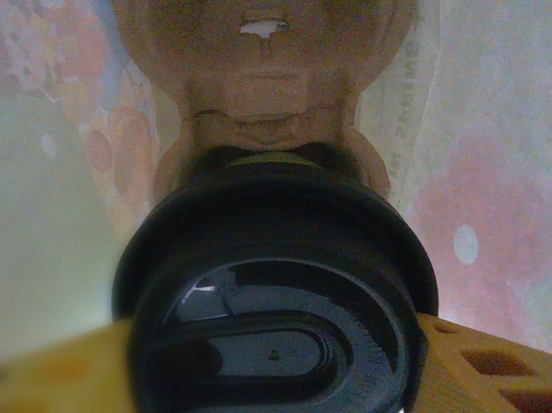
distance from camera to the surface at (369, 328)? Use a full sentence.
In camera coordinates, the surface at (369, 328) has a depth of 0.073 metres.
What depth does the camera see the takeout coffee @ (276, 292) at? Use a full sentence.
The depth at the takeout coffee @ (276, 292) is 0.070 metres.
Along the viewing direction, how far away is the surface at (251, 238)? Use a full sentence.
From where the picture was taken, the surface at (251, 238) is about 0.065 metres away.
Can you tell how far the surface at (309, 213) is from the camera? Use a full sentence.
The camera sees the surface at (309, 213) at a depth of 0.073 metres.
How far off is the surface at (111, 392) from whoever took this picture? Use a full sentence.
The surface at (111, 392) appears at a camera distance of 0.069 metres.
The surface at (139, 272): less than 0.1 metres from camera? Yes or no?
yes
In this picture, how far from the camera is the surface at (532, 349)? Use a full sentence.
The camera sees the surface at (532, 349) at a depth of 0.069 metres.
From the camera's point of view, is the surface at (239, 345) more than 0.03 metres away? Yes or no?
yes
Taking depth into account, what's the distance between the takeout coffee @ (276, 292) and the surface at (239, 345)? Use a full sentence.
The estimated distance from the surface at (239, 345) to the takeout coffee @ (276, 292) is 0.017 metres.
